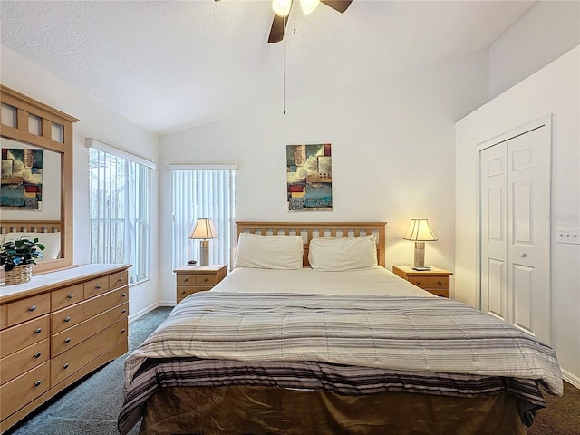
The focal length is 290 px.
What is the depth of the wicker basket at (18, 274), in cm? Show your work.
Edge pixels: (4, 276), (32, 272)
Actual size ≈ 17.3 cm
Size in the image = √((32 - 4)² + (276 - 272)²) = 28 px
Distance from the camera = focal length × actual size / size in the image = 290 × 17.3 / 28 = 179.2 cm
